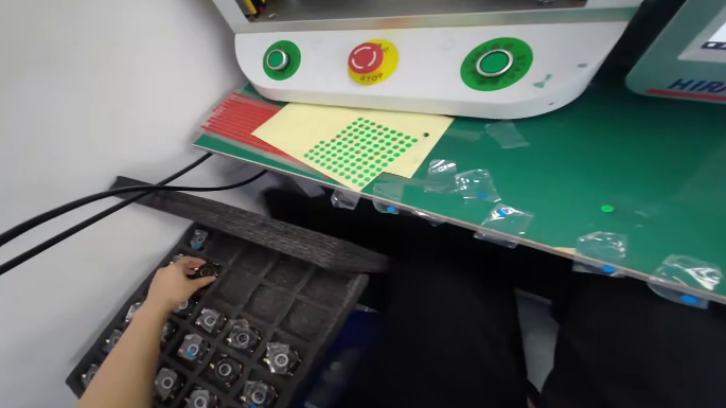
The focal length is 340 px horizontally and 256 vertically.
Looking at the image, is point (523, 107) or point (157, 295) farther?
point (157, 295)

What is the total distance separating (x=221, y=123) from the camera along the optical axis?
492 millimetres

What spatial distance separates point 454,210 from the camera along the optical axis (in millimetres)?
357

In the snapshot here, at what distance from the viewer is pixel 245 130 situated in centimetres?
47.3

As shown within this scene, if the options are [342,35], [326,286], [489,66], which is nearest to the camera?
[489,66]

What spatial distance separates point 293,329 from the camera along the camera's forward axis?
455 millimetres

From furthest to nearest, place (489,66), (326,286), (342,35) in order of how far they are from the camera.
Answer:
(326,286)
(342,35)
(489,66)

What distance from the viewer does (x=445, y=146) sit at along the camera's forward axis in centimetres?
40.0

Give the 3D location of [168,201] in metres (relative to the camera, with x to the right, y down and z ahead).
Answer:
(-0.250, -0.004, 0.398)

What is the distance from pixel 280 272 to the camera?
0.504 meters

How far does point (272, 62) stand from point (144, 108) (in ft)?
0.671

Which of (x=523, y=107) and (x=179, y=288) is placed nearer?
(x=523, y=107)

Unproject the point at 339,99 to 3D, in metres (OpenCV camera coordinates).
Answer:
(-0.033, -0.171, 0.434)

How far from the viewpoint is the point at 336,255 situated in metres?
0.322

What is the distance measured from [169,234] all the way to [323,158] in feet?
1.231

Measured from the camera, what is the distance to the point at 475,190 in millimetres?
365

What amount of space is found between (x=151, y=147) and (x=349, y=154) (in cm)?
31.0

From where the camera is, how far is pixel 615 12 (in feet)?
1.057

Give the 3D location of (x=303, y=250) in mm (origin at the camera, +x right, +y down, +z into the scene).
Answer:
(-60, 61, 325)

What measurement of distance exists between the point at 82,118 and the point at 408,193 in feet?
1.404

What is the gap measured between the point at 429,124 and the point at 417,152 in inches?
1.94

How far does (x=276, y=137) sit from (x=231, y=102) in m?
0.137
